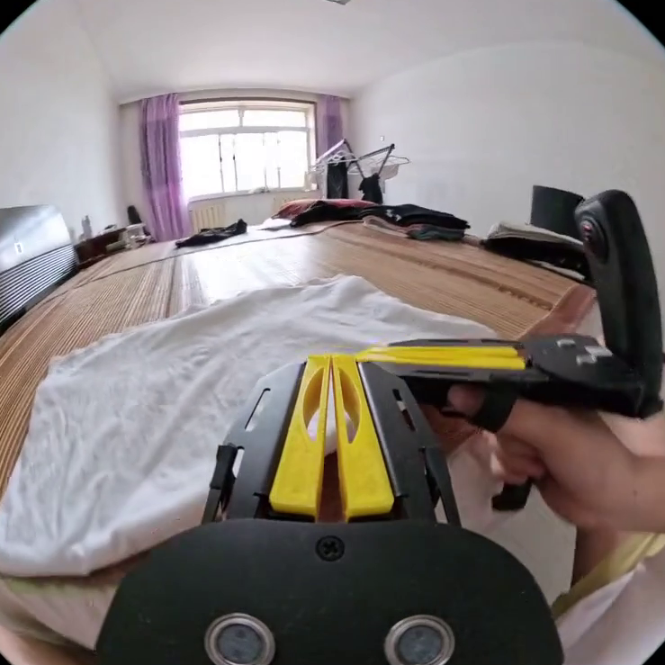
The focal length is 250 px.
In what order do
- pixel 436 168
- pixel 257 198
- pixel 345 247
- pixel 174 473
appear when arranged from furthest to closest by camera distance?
pixel 257 198 > pixel 436 168 > pixel 345 247 > pixel 174 473

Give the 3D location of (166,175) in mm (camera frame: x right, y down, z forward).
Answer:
(-2561, -2539, 3130)

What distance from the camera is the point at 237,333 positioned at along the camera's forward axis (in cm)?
38.2

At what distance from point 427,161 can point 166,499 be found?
394.4 centimetres

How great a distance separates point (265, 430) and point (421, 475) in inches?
2.07

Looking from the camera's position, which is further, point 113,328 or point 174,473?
point 113,328

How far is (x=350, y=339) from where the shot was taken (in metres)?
0.360

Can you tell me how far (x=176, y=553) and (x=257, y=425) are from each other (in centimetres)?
5.0

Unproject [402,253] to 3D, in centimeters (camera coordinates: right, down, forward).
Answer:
(23.6, -27.0, 83.2)

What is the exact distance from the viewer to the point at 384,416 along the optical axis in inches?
3.44

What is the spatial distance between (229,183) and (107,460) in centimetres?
478.4

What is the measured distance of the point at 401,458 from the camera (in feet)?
0.234

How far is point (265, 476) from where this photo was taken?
0.065 m

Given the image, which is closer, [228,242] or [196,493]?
[196,493]

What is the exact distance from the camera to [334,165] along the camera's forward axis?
314.0 cm

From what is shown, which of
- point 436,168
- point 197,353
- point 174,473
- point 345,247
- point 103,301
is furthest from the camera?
point 436,168

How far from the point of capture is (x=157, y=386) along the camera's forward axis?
0.269 m

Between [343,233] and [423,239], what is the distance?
14.76 inches

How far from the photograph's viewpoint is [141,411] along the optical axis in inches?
9.05

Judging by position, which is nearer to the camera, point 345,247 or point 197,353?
point 197,353

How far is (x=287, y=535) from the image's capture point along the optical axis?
45 mm

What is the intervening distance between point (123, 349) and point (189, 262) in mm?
663

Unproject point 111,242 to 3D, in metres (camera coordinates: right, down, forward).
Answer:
(-2.039, -0.891, 1.779)
